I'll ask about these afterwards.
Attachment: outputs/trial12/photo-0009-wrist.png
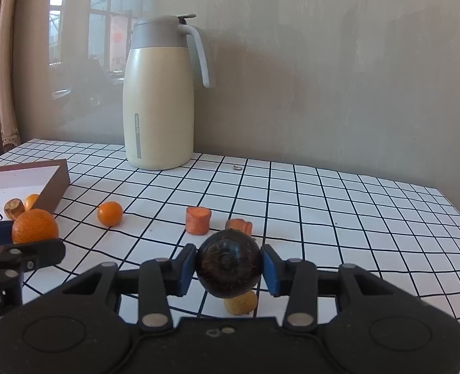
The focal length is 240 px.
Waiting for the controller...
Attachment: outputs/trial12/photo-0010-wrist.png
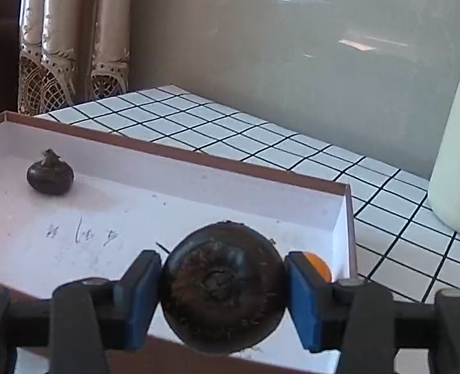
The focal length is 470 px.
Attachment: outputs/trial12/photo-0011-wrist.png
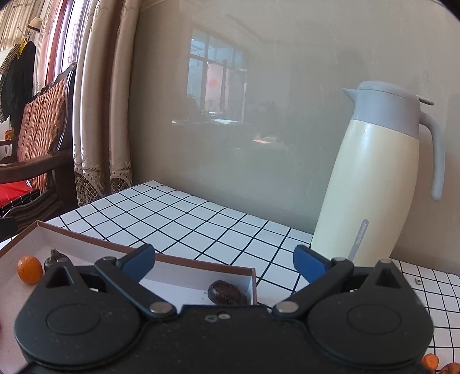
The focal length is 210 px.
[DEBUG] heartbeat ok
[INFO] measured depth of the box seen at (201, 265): 0.227 m
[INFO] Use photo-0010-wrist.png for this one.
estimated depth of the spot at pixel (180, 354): 0.218 m
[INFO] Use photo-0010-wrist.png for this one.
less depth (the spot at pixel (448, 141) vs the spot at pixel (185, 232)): the spot at pixel (185, 232)
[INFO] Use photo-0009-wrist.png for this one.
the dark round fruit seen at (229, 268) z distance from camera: 0.126 m
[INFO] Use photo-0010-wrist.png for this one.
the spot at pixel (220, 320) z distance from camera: 0.128 m
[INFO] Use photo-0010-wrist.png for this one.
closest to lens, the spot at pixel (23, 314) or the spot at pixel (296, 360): the spot at pixel (23, 314)
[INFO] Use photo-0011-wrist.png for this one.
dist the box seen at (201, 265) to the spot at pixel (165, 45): 0.542 m
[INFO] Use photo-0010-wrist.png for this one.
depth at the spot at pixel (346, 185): 0.392 m
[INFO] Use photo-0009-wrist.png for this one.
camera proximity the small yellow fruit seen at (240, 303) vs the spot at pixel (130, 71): the small yellow fruit seen at (240, 303)
